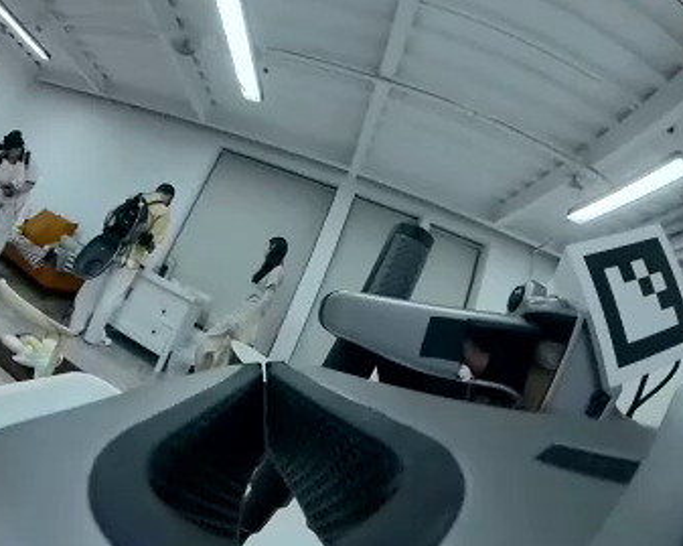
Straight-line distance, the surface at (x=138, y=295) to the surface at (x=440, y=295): 3.2 meters.
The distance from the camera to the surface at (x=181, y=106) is 3.2 meters.
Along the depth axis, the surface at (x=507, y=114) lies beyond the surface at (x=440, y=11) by 0.7 meters.
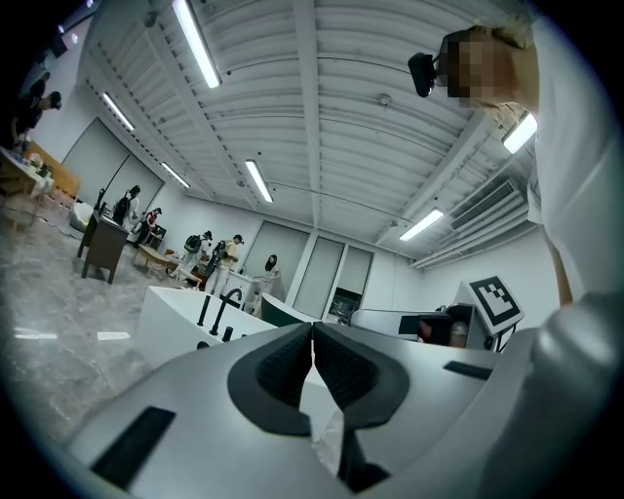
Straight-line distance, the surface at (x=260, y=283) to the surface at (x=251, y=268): 0.6 meters.
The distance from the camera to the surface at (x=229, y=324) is 1.0 meters.
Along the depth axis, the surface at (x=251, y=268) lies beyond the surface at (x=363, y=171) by 2.0 meters.
